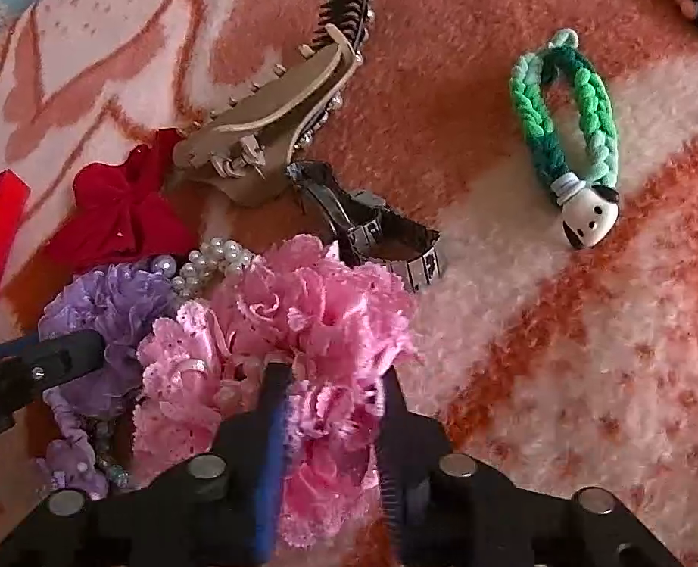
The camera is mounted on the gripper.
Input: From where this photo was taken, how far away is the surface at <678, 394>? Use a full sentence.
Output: The distance between the lens and the surface at <678, 394> is 101 mm.
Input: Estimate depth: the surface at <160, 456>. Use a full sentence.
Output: By my estimate, the surface at <160, 456> is 119 mm from the camera.
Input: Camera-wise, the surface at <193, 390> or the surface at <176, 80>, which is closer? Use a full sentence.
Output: Of the surface at <193, 390> and the surface at <176, 80>, nearest the camera position is the surface at <193, 390>.
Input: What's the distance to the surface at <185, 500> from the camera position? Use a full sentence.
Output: Looking through the camera, the surface at <185, 500> is about 68 mm away.
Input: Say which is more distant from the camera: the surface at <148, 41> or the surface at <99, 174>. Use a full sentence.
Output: In terms of distance to the camera, between the surface at <148, 41> and the surface at <99, 174> the larger belongs to the surface at <148, 41>.
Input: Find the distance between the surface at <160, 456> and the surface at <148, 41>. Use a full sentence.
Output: The surface at <160, 456> and the surface at <148, 41> sit about 344 mm from each other.
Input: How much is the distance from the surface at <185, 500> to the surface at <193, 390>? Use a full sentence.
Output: The straight-line distance between the surface at <185, 500> and the surface at <193, 390> is 60 mm.
